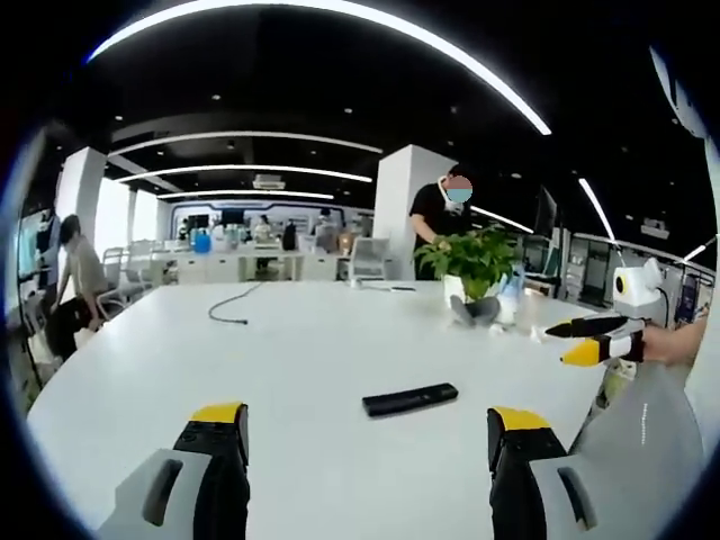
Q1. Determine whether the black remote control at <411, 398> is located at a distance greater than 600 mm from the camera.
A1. Nope

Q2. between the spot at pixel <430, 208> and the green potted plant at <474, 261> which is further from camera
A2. The spot at pixel <430, 208>

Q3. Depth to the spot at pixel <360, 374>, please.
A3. 40.1 cm

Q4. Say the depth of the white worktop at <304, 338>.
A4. 52.0 cm

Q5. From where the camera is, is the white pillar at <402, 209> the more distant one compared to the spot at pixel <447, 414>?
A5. Yep

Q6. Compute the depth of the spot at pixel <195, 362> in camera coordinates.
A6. 33.8 cm

